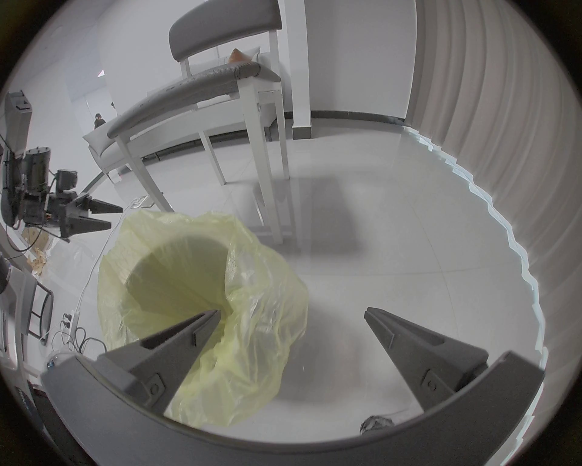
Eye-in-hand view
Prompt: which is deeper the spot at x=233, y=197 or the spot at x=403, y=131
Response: the spot at x=403, y=131

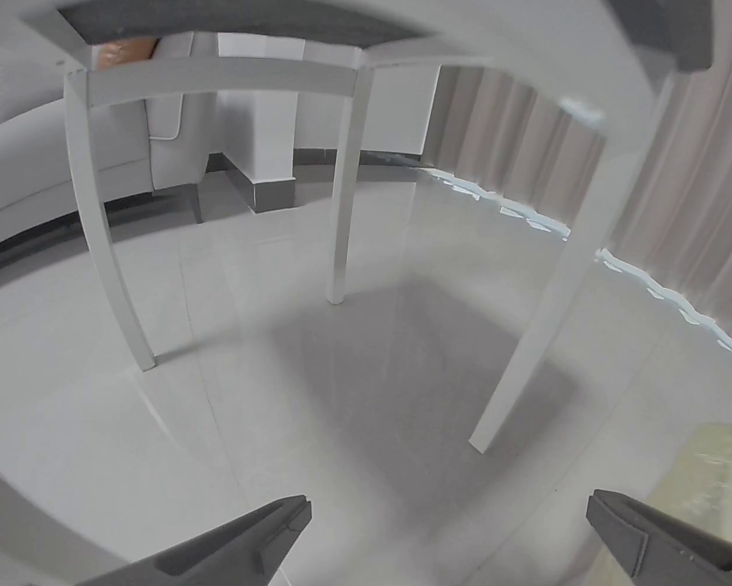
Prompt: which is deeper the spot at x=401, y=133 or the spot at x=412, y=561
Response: the spot at x=401, y=133

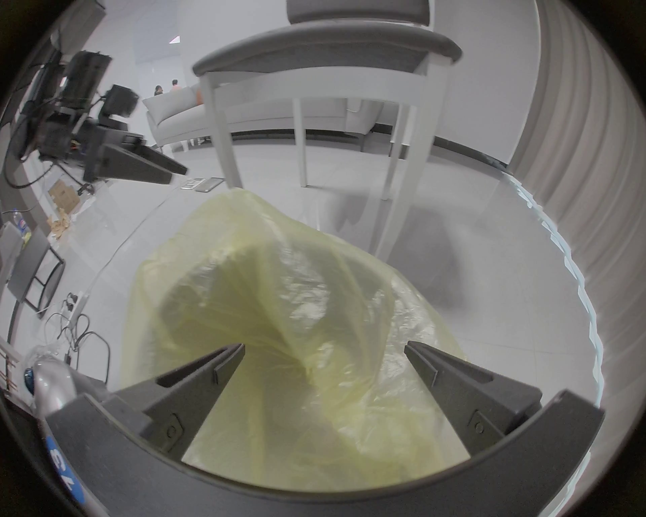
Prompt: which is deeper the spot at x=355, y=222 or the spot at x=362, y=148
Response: the spot at x=362, y=148

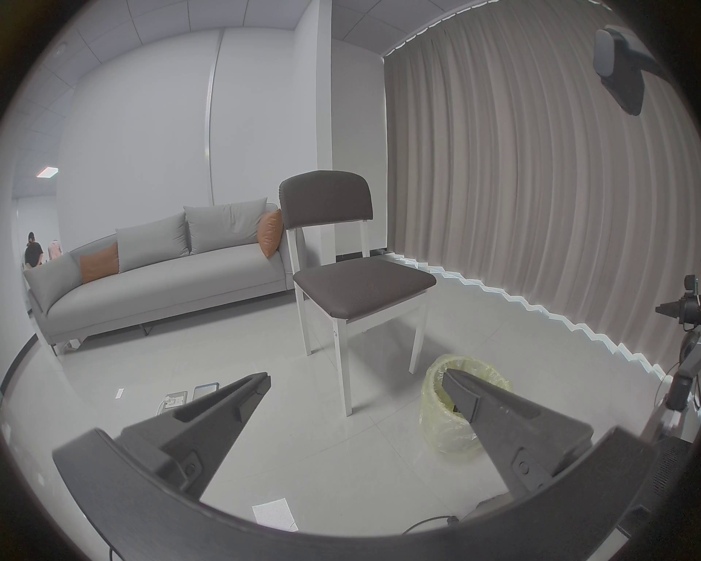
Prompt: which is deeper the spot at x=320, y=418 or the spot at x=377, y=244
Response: the spot at x=377, y=244

